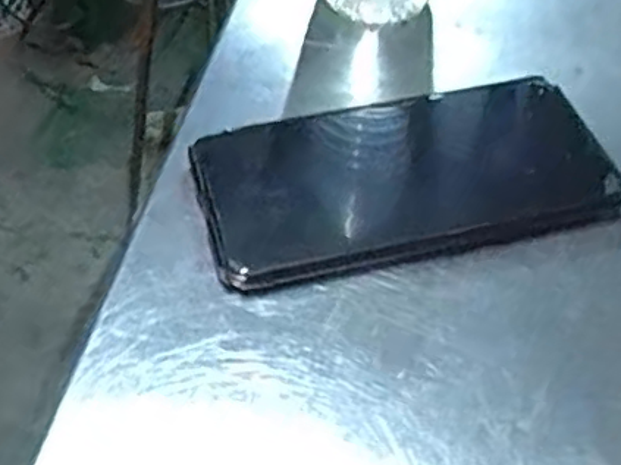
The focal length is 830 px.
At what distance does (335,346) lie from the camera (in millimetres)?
286

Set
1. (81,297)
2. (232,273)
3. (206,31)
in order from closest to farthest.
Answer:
(232,273) < (81,297) < (206,31)

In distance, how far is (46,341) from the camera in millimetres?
1200

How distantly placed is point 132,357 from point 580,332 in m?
0.16

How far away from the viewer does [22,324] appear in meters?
1.23

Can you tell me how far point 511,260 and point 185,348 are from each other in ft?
0.42

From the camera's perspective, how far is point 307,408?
27.7 cm

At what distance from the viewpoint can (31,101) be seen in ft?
5.28

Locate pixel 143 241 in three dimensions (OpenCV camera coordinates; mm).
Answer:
(-65, 4, 323)

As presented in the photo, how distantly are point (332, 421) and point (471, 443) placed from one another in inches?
1.83

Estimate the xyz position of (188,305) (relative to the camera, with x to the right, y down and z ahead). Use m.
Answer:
(-0.044, 0.027, 0.299)

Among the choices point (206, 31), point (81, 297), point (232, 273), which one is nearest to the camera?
point (232, 273)

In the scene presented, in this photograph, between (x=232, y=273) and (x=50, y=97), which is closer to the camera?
(x=232, y=273)

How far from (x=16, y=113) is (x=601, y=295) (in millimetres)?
1470

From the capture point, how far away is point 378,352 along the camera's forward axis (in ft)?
0.94

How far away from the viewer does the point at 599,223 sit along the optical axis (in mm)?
326

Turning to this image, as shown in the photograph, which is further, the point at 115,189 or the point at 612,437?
the point at 115,189

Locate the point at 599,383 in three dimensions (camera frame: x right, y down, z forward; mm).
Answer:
(99, 52, 280)

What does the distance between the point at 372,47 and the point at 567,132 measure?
0.12 metres

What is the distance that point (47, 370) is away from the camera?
3.805ft

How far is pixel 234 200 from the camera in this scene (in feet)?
1.15

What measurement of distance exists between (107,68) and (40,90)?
0.476 feet
